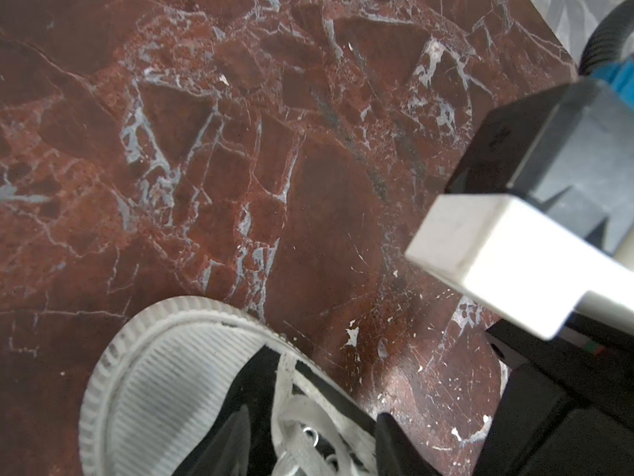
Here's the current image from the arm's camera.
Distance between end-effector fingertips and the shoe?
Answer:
2.8 centimetres
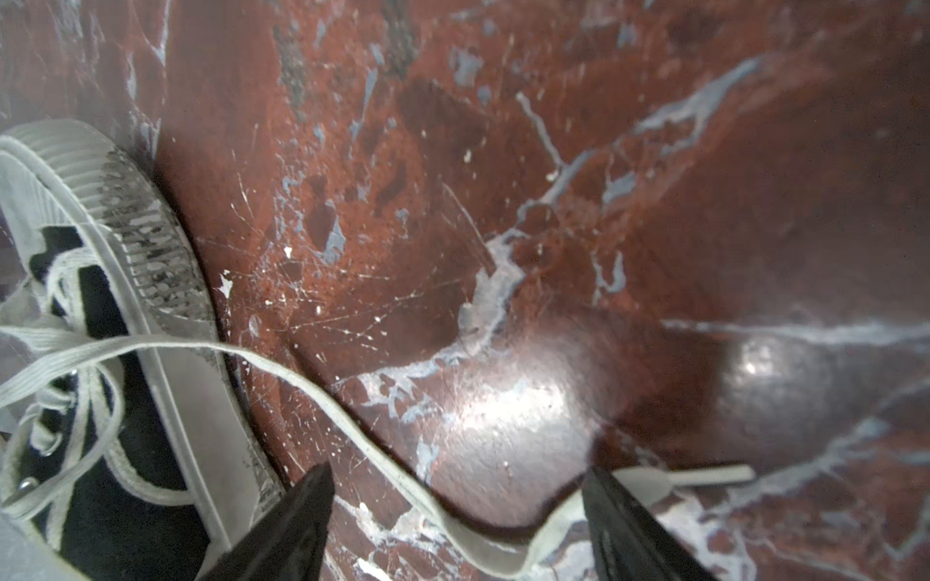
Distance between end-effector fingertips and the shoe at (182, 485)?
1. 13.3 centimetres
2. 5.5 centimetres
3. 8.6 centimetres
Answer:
1
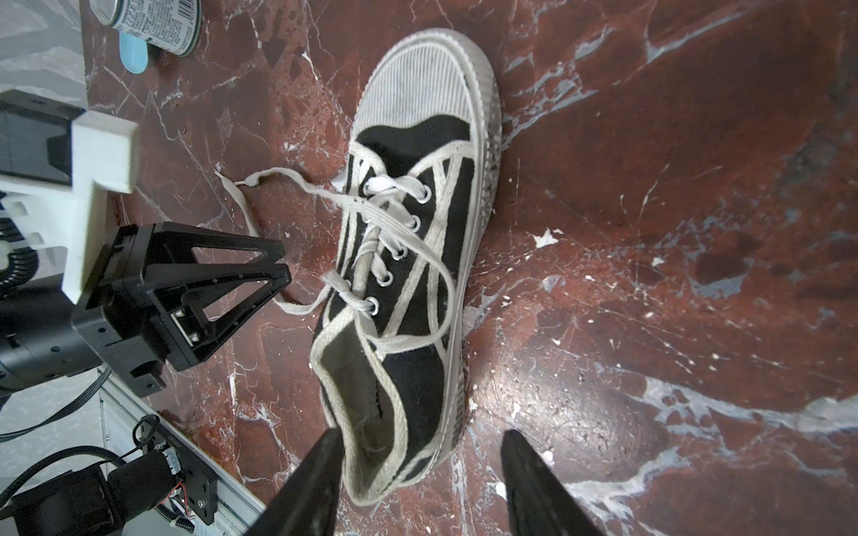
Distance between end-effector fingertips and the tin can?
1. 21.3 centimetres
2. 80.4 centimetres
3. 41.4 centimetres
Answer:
3
